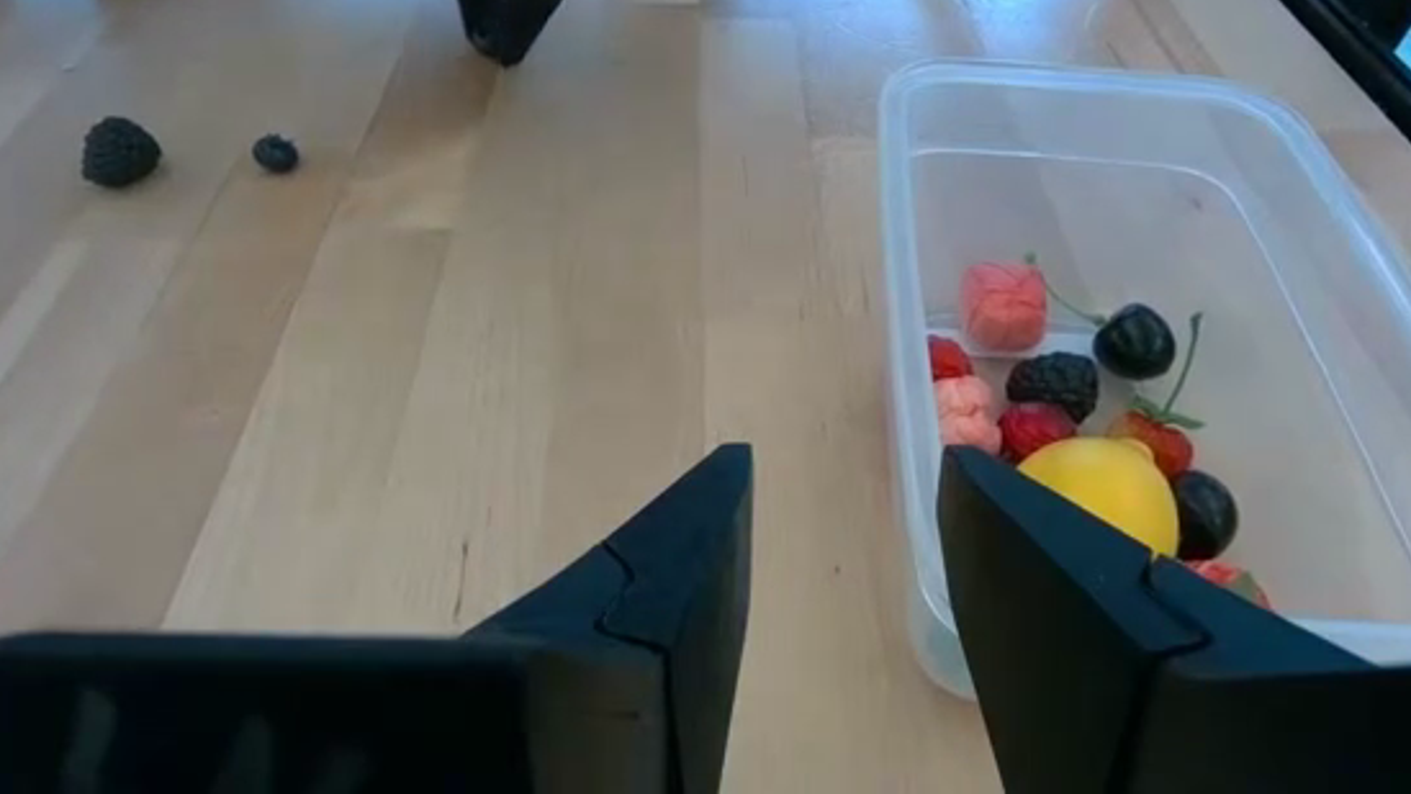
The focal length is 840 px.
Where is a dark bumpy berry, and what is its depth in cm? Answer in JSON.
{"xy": [122, 150], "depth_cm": 32.6}
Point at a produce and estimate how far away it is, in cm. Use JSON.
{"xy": [1052, 379], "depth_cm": 27.2}
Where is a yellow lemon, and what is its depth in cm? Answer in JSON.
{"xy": [1098, 471], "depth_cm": 22.9}
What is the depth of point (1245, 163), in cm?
26.8
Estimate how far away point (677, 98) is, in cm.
39.1
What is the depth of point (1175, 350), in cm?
28.5
